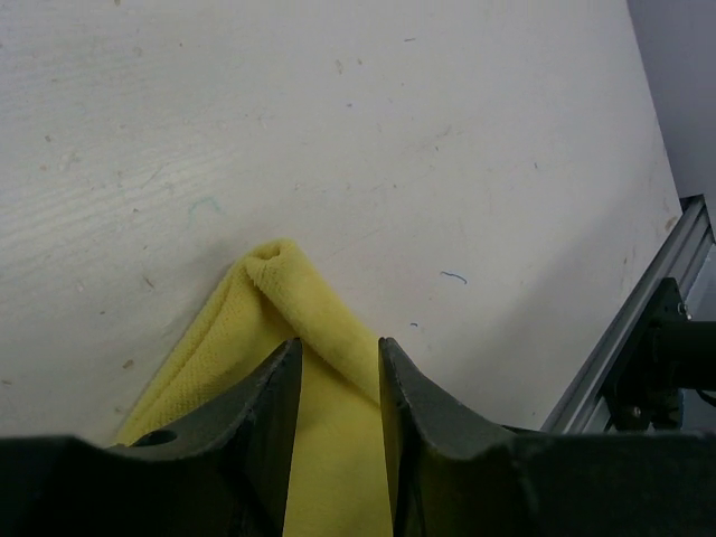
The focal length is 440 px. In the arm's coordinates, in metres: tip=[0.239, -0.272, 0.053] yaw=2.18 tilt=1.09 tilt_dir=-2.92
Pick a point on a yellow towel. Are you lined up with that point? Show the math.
Yellow towel: at (272, 299)
Spot straight below the gripper: (276, 339)
Gap right in the image ≈ -0.012 m
Gap up in the image ≈ 0.017 m
Image right, in the arm's axes = (cos(yaw), sin(yaw)) = (cos(2.18), sin(2.18)) = (-0.572, 0.820)
Image up, in the arm's axes = (-sin(yaw), cos(yaw)) = (-0.820, -0.572)
Move = gap right × image right + gap up × image up = -0.012 × (-0.572, 0.820) + 0.017 × (-0.820, -0.572) = (-0.007, -0.020) m
Goal = tip + move = (0.239, -0.272) + (-0.007, -0.020) = (0.232, -0.292) m
Length of the move = √((-0.007)² + (-0.020)²) = 0.021 m
Lined up (within 0.02 m)? 0.021 ≥ 0.02, so no
